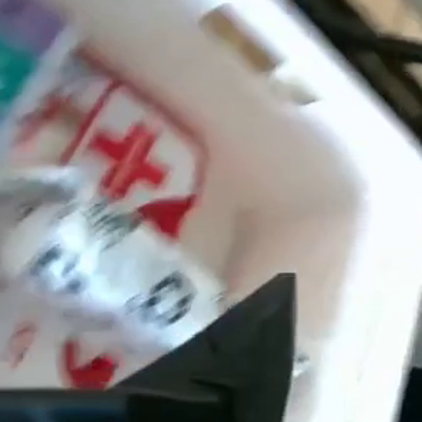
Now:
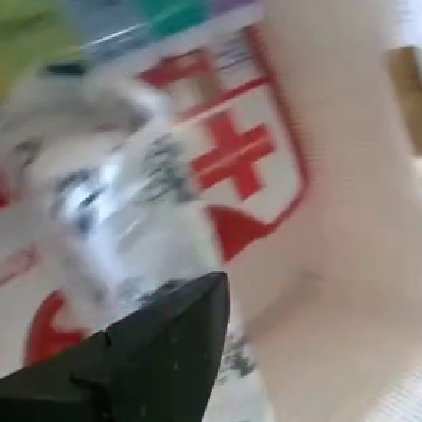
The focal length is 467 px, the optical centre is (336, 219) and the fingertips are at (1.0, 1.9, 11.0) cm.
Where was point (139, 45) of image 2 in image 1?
out of view
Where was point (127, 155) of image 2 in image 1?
[76, 223]
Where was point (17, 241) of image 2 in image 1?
[10, 325]
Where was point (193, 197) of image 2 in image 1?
[136, 221]
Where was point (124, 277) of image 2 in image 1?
[125, 300]
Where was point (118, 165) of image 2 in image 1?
[75, 233]
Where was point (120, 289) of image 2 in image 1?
[126, 309]
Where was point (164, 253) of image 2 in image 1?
[142, 270]
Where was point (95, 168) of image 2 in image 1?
[57, 243]
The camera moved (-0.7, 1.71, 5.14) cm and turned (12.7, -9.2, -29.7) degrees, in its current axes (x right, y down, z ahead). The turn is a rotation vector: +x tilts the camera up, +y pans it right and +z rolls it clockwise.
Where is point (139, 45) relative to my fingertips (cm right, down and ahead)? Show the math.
Same point in image 1: out of view, so can't triangulate
Depth by eye ~ 22.1 cm
Right of the camera = (x - centre x) * depth / focal length = (139 - 336) * 22.1 / 467 = -9.3 cm
Down from the camera = (y - centre y) * depth / focal length = (45 - 219) * 22.1 / 467 = -8.2 cm
Offset = (right, down, depth) - fingertips = (-9.3, -8.2, 22.1) - (1.0, 1.9, 11.0) = (-10.3, -10.1, 11.1) cm
If I closed now, would that point be between the fingertips? no
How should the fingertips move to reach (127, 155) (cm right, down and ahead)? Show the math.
Same point in image 1: (76, 223)
Lens distortion: small
Corrected for the turn = (76, 223) rotated by (-12.7, 9.2, 29.7) degrees = (169, 216)
Disparity in y = 216 - 155 = 61 px
Pixels from centre = 216 - 219 = -3 px
Depth = (focal length * move down - pixels from centre * move ahead) / disparity = (467 * 1.71 - (-3) * 5.14) / 61 = (798.57 - (-15.42)) / 61 = 813.99 / 61 = 13.3 cm
Right of the camera = (x - centre x) * depth / focal length = (127 - 336) * 13.3 / 467 = -6.0 cm
Down from the camera = (y - centre y) * depth / focal length = (155 - 219) * 13.3 / 467 = -1.8 cm
Offset = (right, down, depth) - fingertips = (-6.0, -1.8, 13.3) - (1.0, 1.9, 11.0) = (-7.0, -3.7, 2.3) cm
If I closed now, would that point be between the fingertips? no
